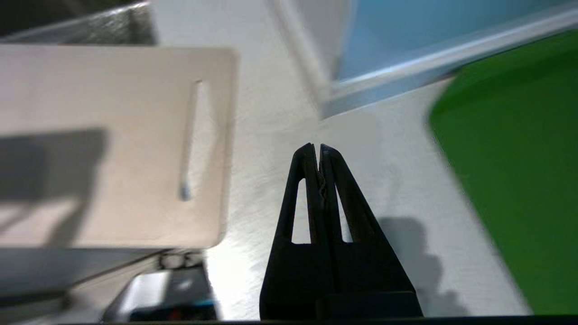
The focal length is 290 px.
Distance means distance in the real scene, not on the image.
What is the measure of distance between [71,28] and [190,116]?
0.623 metres

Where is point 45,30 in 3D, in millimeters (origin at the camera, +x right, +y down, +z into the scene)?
(-610, -327, 702)

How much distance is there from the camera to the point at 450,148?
34.6 cm

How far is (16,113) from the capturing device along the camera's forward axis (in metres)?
0.349

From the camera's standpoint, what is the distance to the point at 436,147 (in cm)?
35.0

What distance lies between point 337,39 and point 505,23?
0.743 ft

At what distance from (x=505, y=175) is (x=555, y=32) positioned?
0.677 ft

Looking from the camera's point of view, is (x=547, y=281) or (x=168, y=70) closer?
(x=547, y=281)

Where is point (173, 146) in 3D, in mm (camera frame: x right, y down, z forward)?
(-140, -19, 341)

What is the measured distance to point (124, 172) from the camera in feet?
1.077

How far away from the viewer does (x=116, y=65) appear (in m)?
0.375

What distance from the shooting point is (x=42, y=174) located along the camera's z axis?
1.064 feet

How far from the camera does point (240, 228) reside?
31.6 centimetres

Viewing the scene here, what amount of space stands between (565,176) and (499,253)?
0.430ft

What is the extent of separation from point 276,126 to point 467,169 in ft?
0.761

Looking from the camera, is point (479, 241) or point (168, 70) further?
point (168, 70)

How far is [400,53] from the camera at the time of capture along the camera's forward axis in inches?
12.23

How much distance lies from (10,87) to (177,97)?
214 millimetres

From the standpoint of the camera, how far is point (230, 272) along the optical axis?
301 millimetres

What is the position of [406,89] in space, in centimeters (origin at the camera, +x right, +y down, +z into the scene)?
(14.6, -9.4, 36.8)
